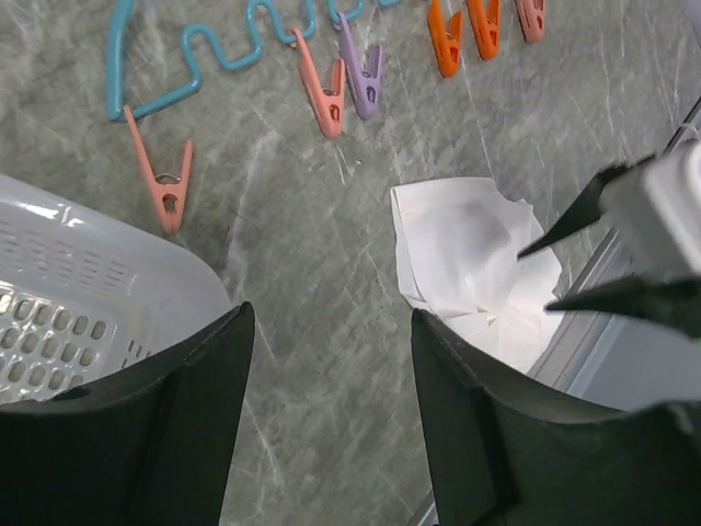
If grasping right here misses the orange clip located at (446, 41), should the retry be further to the left or right in the camera view?
A: right B: left
A: right

Should someone who says the orange clip appears right of the gripper in the wrist camera view be corrected?
A: no B: yes
A: no

Which half of the frame is the better place to drop a tool that must not touch the part of the basket located at (101, 295), left or right?
A: right B: left
A: right

Pulling the basket located at (101, 295) toward the side edge of the photo it's farthest from: right or left?
A: right B: left
A: right

